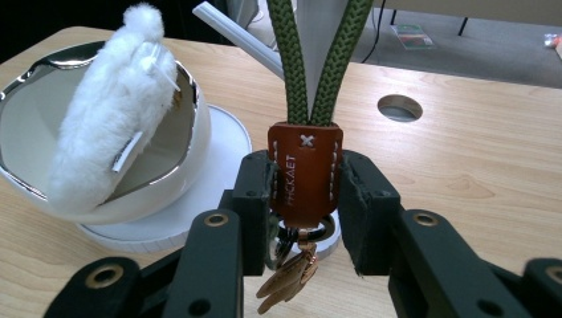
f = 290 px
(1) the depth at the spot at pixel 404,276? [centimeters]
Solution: 6.9 cm
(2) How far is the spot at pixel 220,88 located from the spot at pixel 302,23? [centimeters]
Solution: 29.9 cm
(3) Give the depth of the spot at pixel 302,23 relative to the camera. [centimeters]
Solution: 8.1 cm
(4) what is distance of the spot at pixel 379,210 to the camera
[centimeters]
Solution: 7.2 cm
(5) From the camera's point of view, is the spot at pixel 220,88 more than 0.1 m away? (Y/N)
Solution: Y
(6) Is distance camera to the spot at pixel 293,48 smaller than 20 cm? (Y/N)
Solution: Y
